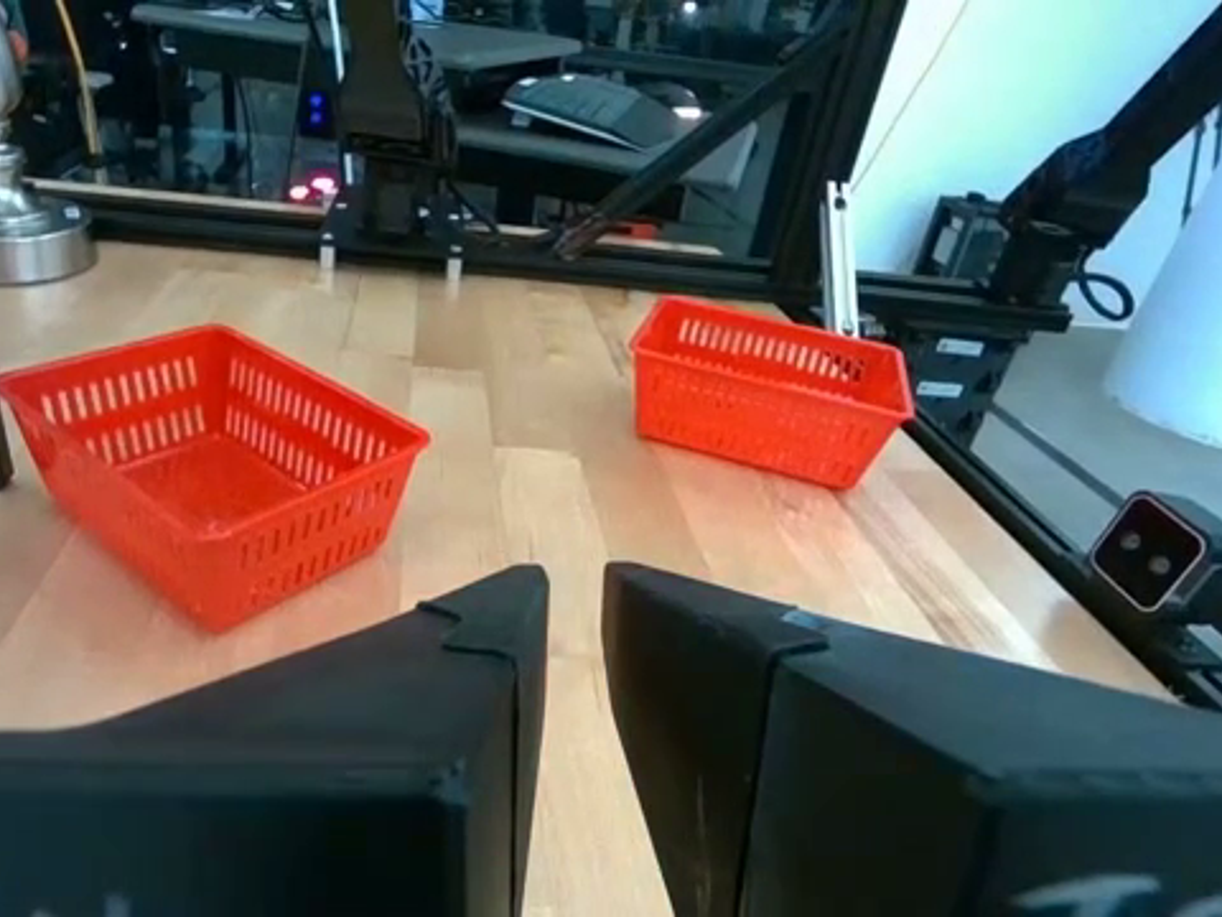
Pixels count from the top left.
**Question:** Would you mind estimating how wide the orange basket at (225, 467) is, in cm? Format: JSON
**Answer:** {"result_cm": 16}

